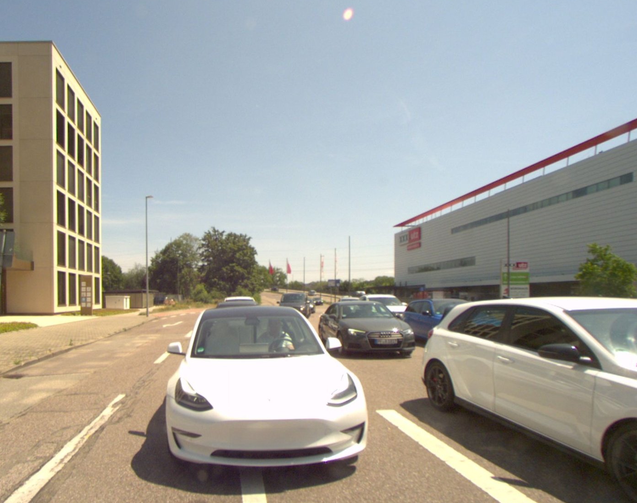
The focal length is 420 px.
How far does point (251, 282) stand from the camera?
77310mm

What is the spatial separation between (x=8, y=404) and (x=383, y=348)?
26.5 feet

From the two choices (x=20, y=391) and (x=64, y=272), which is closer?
(x=20, y=391)

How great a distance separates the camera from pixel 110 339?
54.9ft

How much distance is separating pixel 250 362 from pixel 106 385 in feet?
15.2

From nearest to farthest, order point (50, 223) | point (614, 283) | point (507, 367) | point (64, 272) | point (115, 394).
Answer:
point (507, 367) → point (115, 394) → point (50, 223) → point (64, 272) → point (614, 283)

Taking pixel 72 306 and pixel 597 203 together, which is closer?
pixel 72 306

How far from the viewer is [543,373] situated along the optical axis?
12.7 ft

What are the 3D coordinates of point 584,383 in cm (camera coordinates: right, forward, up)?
(194, 372, -105)

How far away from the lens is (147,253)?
32744mm

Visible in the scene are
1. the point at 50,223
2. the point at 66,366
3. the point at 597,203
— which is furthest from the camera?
the point at 597,203

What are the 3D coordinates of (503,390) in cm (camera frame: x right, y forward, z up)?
(170, 449, -139)

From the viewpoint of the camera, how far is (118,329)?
20757 mm

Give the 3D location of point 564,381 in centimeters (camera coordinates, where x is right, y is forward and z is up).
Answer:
(184, 378, -106)

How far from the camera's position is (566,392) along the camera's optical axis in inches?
150

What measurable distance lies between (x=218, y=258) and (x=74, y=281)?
40749 millimetres

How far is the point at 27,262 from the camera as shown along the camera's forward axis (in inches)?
1139

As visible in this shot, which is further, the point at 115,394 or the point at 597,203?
the point at 597,203

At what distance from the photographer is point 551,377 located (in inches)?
159

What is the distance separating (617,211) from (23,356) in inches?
3789

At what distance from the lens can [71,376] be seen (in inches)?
331

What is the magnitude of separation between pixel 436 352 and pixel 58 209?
1397 inches

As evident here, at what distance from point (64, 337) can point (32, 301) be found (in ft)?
61.1
